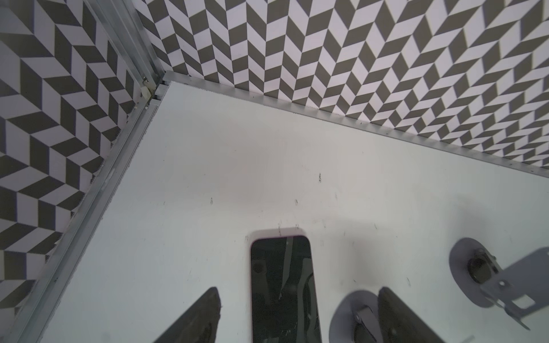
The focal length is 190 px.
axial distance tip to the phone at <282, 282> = 90 millimeters
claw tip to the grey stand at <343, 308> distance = 175 millimeters
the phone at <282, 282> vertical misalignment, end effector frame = down: 112 millimeters
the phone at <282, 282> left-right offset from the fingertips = left: 9 millimeters
